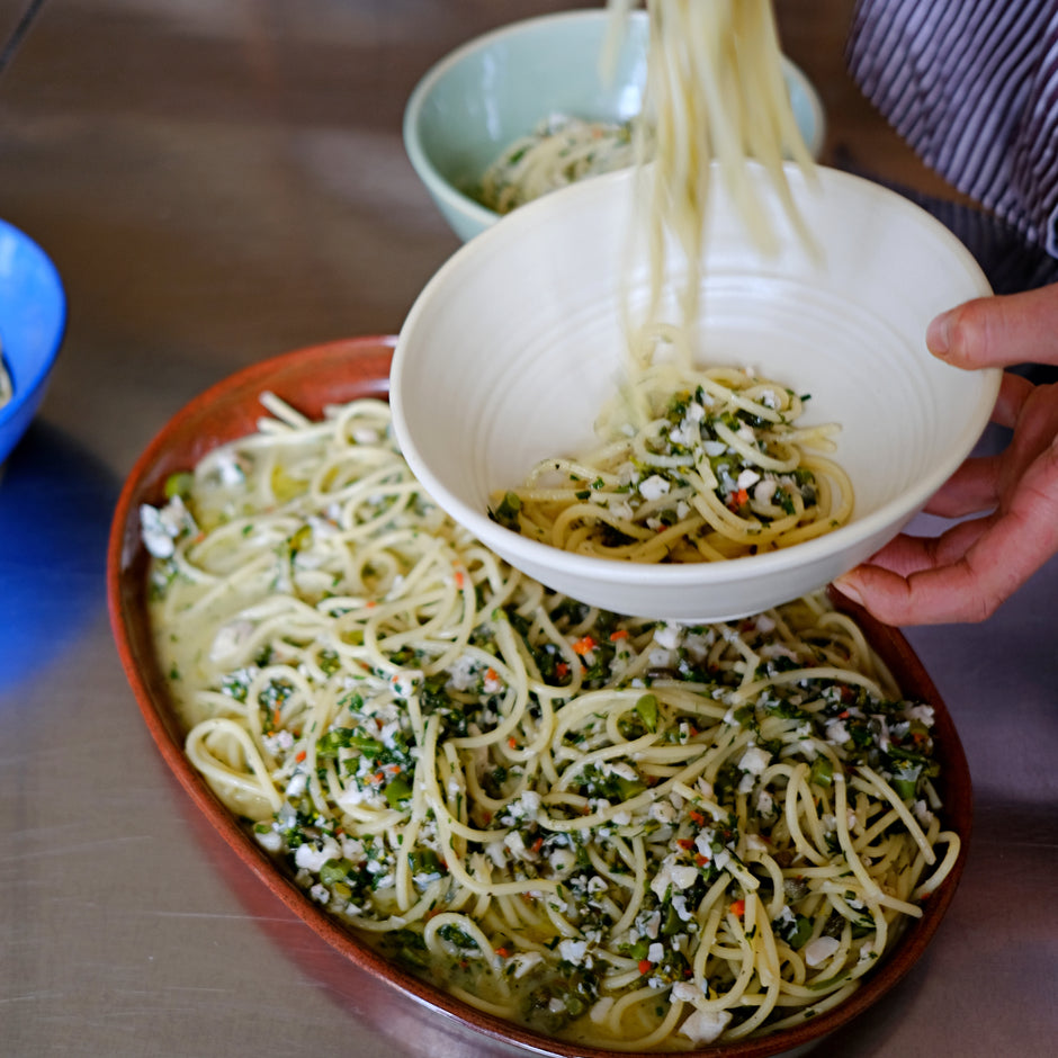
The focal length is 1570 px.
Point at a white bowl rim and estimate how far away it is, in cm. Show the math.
Location: (718, 568)
Endpoints: (399, 433), (988, 420)
Span in the image = √((988 - 399)² + (433 - 420)²) = 589 px
Physical span ≈ 18.1 cm
Depth = focal length × physical span / span in the image = 1570 × 18.1 / 589 = 48.2 cm
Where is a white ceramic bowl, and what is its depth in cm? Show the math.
Location: (769, 315)
Endpoints: (395, 387), (998, 374)
Span in the image = √((998 - 395)² + (387 - 374)²) = 603 px
Physical span ≈ 21.7 cm
Depth = focal length × physical span / span in the image = 1570 × 21.7 / 603 = 56.5 cm
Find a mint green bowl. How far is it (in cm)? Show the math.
Location: (532, 93)
Endpoints: (404, 127), (792, 63)
Span in the image = √((792 - 404)² + (127 - 63)²) = 393 px
Physical span ≈ 19.7 cm
Depth = focal length × physical span / span in the image = 1570 × 19.7 / 393 = 78.7 cm
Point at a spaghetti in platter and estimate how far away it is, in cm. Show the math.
Location: (535, 755)
Endpoints: (146, 541), (895, 935)
Span in the image = √((895 - 146)² + (935 - 541)²) = 846 px
Physical span ≈ 31.3 cm
Depth = focal length × physical span / span in the image = 1570 × 31.3 / 846 = 58.1 cm
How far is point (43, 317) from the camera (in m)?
0.70
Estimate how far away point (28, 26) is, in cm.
102.0
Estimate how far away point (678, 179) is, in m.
0.54
